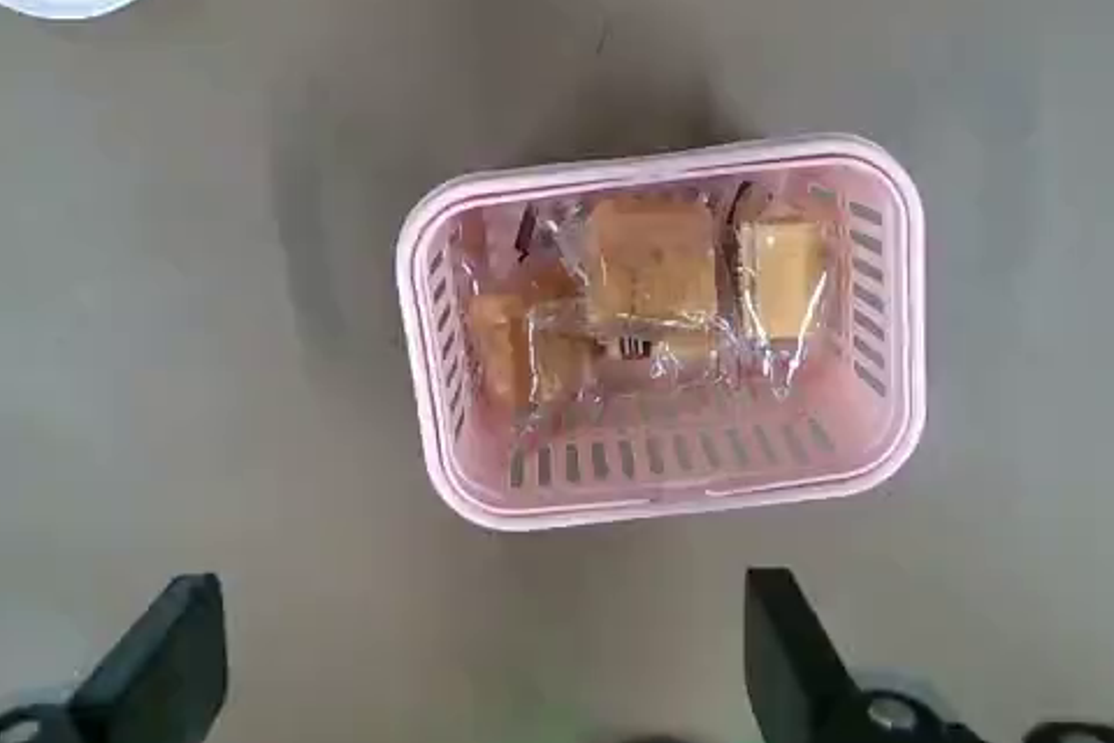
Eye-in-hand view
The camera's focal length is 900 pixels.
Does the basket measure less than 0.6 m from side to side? Yep
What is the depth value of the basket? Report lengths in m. About 0.538 m
